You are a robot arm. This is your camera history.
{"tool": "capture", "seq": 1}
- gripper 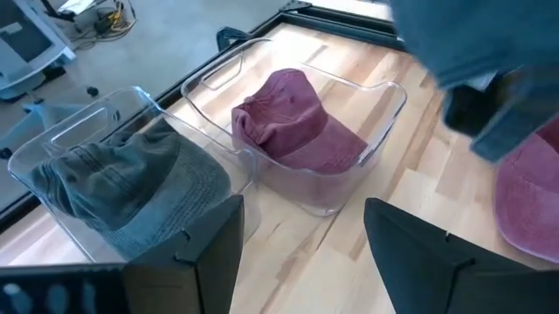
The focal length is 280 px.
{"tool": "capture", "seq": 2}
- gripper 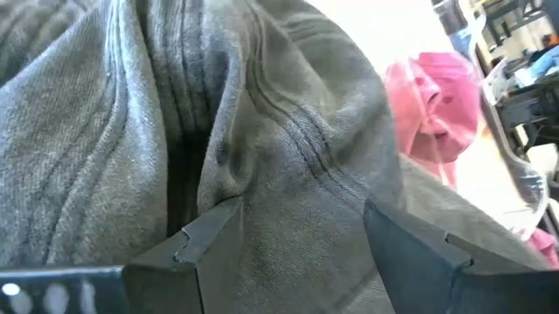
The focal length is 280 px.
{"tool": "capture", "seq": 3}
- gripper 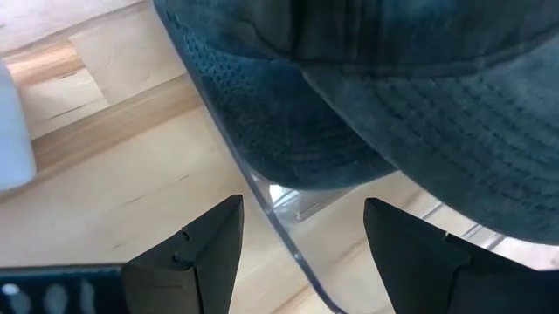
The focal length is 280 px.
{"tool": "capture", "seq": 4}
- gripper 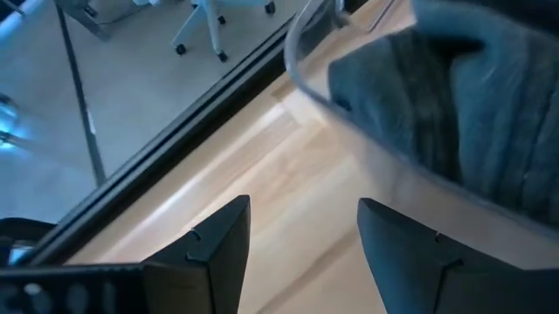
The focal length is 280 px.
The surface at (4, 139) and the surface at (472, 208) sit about 126.9 inches from each other.
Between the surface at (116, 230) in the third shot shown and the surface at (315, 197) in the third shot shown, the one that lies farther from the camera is the surface at (315, 197) in the third shot shown.
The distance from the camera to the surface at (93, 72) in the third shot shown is 6.3 inches.
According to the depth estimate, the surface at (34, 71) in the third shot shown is 6.0 inches from the camera.
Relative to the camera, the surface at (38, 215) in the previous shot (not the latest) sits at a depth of 5.9 inches.
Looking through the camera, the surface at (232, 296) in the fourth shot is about 3.2 inches away.
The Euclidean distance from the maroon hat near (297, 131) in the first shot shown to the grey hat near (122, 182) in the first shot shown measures 8.0 inches.
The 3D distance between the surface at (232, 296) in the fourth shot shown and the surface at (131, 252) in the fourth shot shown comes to 6.8 inches.
